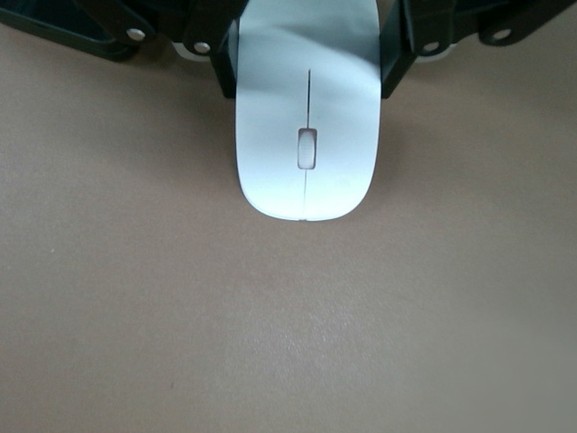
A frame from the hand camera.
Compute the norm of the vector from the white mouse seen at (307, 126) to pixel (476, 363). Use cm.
12.6
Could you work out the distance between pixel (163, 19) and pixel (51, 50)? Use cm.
9.3
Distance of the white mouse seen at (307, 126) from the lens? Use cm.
14.2
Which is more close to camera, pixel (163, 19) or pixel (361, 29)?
pixel (163, 19)
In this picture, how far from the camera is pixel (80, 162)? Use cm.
15.8
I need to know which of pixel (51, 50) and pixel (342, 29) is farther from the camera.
pixel (51, 50)
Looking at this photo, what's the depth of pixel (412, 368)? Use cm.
15.2
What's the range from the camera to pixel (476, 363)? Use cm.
15.2
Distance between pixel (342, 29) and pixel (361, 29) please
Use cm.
0.8
